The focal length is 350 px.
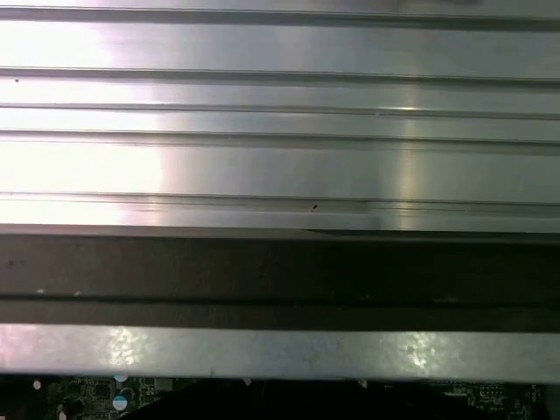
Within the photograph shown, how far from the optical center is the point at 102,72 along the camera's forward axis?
0.21m

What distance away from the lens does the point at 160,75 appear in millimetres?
214

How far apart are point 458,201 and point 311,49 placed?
13.2 cm

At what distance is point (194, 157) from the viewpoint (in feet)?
0.72

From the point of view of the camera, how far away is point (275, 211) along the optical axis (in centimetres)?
22.3

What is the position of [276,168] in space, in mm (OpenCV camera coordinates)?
(-1, -29, 219)

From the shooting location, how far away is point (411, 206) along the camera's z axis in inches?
8.66

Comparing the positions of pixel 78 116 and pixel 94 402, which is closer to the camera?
pixel 94 402

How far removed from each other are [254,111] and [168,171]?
6.6 centimetres

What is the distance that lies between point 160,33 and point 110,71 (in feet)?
0.13

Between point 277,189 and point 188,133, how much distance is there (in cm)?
6.6

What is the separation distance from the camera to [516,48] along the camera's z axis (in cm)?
20.8

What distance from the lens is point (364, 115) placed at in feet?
0.70

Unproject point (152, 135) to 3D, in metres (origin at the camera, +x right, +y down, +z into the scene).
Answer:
(-0.079, -0.050, 0.217)

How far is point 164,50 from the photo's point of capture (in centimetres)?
21.4

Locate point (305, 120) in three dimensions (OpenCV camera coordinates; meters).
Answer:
(0.017, -0.059, 0.215)

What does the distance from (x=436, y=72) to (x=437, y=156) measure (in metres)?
0.05

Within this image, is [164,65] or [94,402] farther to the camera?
[164,65]

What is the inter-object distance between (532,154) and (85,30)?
11.47 inches

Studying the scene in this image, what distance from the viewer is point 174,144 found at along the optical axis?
8.57 inches
